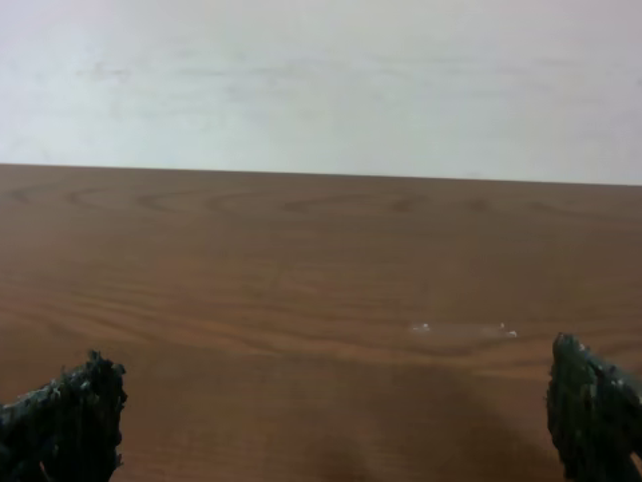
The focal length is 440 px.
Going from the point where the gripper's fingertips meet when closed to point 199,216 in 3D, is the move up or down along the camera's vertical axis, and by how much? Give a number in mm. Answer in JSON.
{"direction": "up", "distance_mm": 65}

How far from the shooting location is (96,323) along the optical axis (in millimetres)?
378

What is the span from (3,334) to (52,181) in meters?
0.364

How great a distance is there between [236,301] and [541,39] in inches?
18.10

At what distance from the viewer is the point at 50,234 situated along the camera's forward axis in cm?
51.7

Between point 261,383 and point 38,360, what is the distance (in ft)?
0.605

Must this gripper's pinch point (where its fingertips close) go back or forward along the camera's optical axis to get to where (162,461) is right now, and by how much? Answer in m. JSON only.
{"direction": "forward", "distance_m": 0.171}

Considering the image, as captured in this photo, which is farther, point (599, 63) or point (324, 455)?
point (599, 63)

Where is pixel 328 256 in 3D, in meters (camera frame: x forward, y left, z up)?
(0.451, -0.008, -0.016)

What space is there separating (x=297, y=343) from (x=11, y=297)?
287 mm

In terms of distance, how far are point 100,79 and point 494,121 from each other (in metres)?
0.542

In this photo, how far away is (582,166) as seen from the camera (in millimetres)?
572

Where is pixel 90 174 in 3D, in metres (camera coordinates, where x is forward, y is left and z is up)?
(0.676, 0.360, 0.103)

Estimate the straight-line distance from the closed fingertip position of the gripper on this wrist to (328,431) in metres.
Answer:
0.203

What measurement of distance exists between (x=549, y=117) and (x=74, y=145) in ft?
2.242

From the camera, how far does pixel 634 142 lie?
21.57 inches

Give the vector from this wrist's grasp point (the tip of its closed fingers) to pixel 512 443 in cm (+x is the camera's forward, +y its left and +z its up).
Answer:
(16.9, -11.7, -9.0)

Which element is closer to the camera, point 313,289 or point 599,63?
point 313,289

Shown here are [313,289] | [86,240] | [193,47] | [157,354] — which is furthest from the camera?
[193,47]

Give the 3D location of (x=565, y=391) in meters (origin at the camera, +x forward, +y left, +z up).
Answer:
(0.090, -0.051, -0.032)

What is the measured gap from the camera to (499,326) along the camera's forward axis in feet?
1.156

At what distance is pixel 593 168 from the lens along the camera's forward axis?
0.571 metres

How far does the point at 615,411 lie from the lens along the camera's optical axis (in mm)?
74

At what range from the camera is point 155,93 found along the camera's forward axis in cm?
60.6

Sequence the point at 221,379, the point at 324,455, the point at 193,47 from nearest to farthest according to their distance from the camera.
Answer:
the point at 324,455 → the point at 221,379 → the point at 193,47

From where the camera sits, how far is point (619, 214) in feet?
1.623

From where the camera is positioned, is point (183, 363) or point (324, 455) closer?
point (324, 455)
